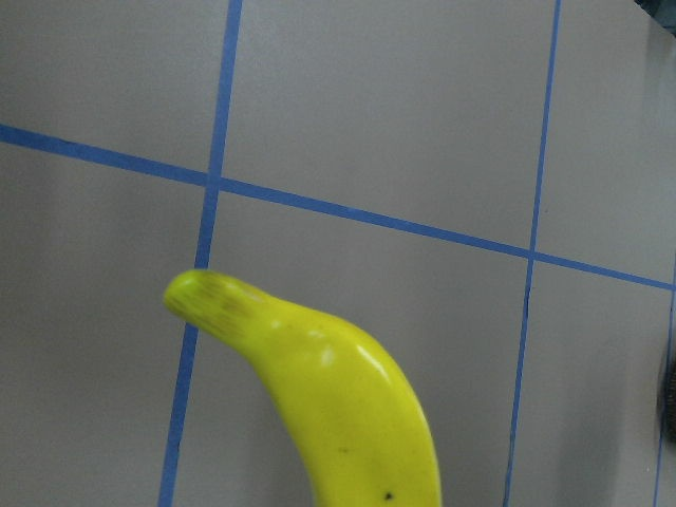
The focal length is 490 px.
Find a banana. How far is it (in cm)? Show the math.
Pixel: (345, 401)
Opposite edges: (279, 412), (375, 340)
Size in pixels = √((375 - 279)² + (412 - 340)²) = 120 px
Real size ≈ 3.4 cm
Distance = focal length · real size / size in pixels = 490 · 3.4 / 120 = 13.9 cm
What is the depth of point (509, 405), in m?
0.564
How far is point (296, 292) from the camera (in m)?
0.402
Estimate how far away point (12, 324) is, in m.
0.292
